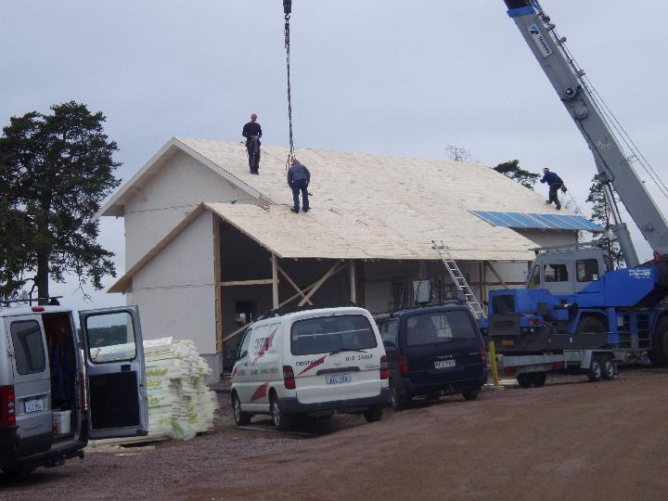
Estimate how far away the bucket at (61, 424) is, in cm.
1229.7
